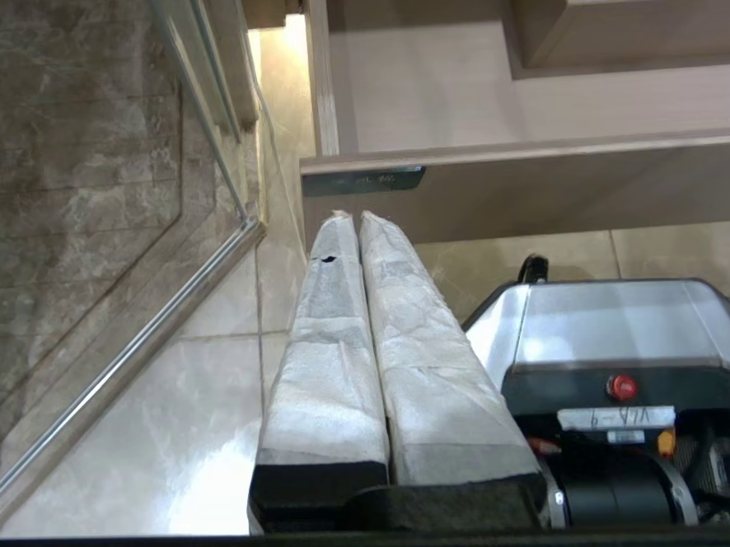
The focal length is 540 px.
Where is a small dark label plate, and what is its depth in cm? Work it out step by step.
Pixel: (362, 180)
Opposite edges: (301, 186), (424, 176)
Span in the image = √((424 - 301)² + (186 - 176)²) = 123 px
Real span ≈ 9.3 cm
Depth = focal length · real span / span in the image = 540 · 9.3 / 123 = 40.8 cm
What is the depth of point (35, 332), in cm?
73.6
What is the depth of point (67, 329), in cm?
73.8
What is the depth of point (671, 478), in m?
0.565
